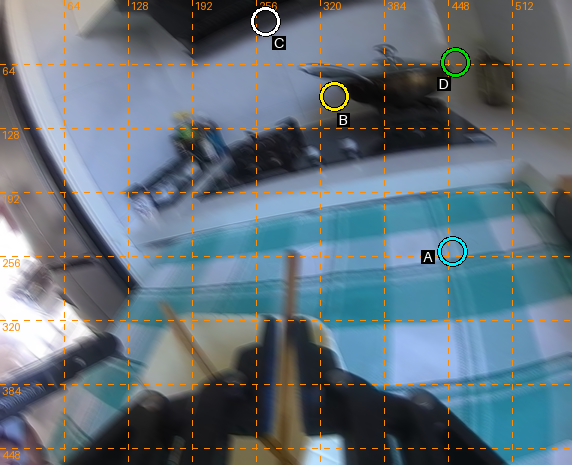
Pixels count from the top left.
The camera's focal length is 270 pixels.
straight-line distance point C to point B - 14.8in.
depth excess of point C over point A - 14.6in.
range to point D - 26.5in.
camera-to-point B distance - 35.3in.
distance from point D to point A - 31.8in.
